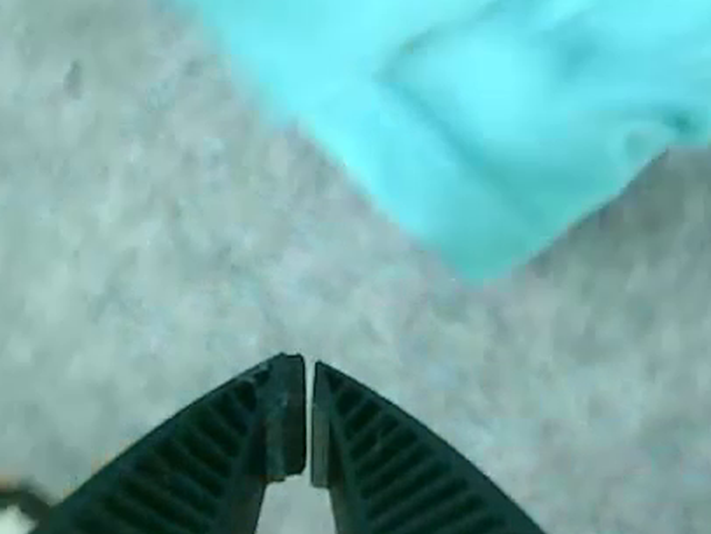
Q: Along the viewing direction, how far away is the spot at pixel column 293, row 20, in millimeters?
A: 147
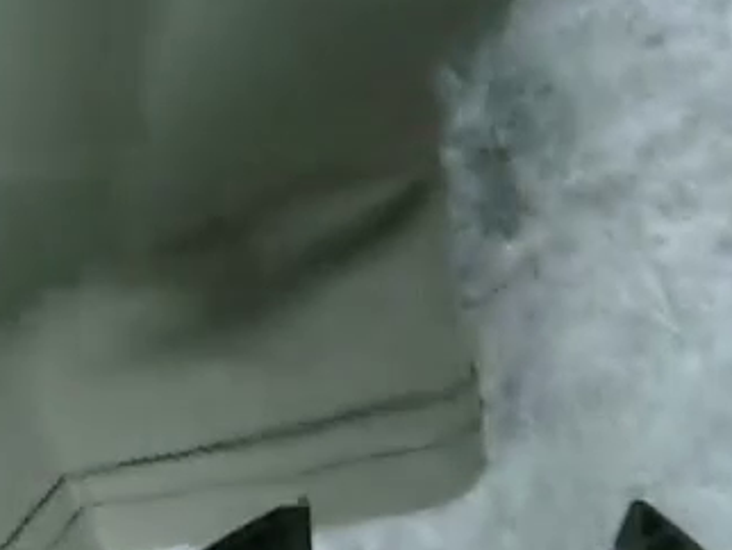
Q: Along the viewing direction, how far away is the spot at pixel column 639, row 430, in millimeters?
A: 149
